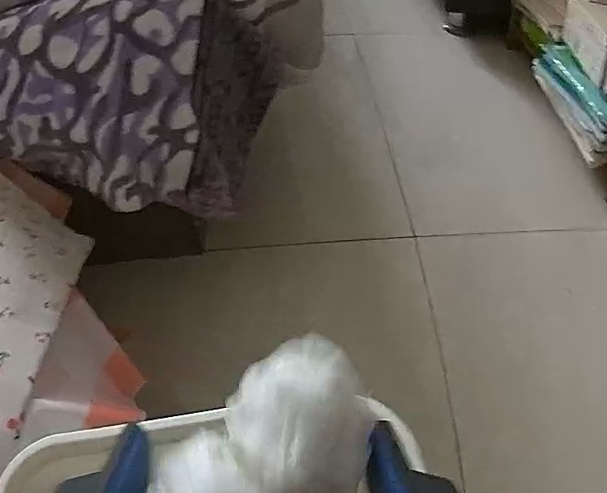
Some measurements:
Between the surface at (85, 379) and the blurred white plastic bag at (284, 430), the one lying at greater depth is the surface at (85, 379).
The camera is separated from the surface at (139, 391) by 53.3 centimetres.
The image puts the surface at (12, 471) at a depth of 22.0 centimetres.
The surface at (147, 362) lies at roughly 55.7 centimetres from the camera.
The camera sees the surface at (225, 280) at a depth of 62.6 centimetres.
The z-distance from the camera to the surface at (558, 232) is 65.7 centimetres.
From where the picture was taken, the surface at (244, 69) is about 48.2 centimetres away.
